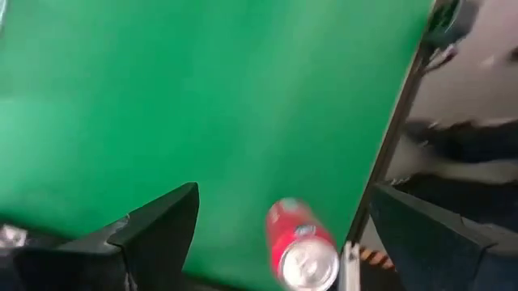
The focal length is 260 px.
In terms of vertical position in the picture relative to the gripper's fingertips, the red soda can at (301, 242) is further down.
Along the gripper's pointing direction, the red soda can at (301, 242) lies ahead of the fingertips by 94 mm.
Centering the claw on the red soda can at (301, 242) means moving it 25 mm right and 104 mm down.
